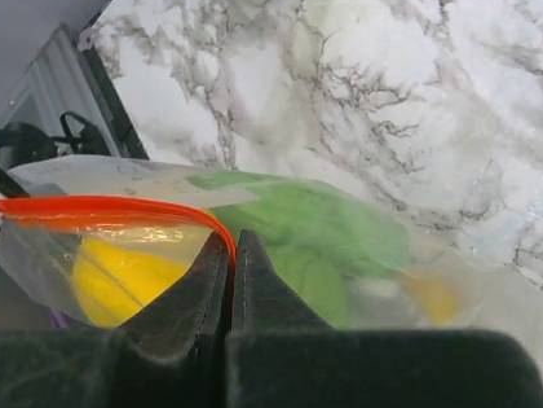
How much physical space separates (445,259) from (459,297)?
2.6cm

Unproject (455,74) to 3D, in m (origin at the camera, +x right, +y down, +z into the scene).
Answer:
(0.131, -0.092, 0.358)

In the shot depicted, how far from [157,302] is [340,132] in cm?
32.8

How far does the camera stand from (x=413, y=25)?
1.257 feet

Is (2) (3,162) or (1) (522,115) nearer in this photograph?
(1) (522,115)

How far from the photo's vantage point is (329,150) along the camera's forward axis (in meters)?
0.41

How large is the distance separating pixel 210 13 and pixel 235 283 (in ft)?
1.53

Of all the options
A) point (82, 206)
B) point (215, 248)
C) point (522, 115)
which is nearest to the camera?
point (215, 248)

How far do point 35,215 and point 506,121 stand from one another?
291 mm

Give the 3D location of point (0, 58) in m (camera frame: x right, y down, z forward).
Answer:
(-0.371, -0.198, 0.671)

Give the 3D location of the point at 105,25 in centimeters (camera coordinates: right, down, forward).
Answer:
(-20.9, -22.5, 62.1)

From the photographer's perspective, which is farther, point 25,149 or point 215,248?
point 25,149

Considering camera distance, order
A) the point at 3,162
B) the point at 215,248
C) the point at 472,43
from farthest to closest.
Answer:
the point at 3,162, the point at 472,43, the point at 215,248

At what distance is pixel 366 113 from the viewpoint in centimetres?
39.2

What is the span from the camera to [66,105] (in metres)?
0.63

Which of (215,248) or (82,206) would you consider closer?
(215,248)

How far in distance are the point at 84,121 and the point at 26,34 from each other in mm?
182

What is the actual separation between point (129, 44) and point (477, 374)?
0.61 m

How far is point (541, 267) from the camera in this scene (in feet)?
1.01

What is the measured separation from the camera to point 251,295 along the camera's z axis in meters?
0.09

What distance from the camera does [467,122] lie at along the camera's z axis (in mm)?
347

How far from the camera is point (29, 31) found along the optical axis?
0.66 m

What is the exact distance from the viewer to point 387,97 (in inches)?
15.16
